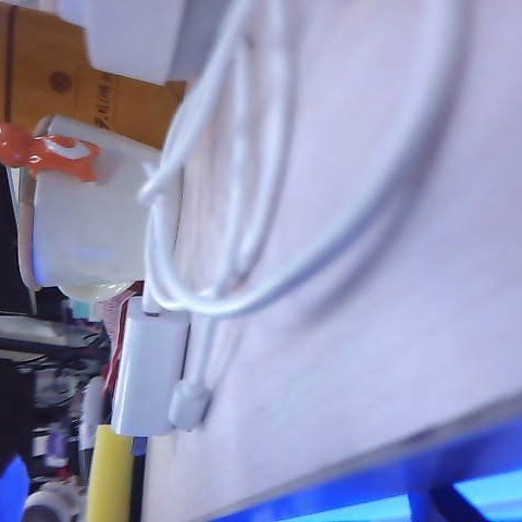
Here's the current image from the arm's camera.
how much further forward from the jaw tips to the sponge at (108, 477)
Measure in cm. Round it. Number only.
13
Would you say the sponge at (108, 477) is left or right of the gripper?
left
how far is the sponge at (108, 477) off the gripper line vertically in the hand cam
Measure in cm. Round it. Number only. Use signs: + is down.
19
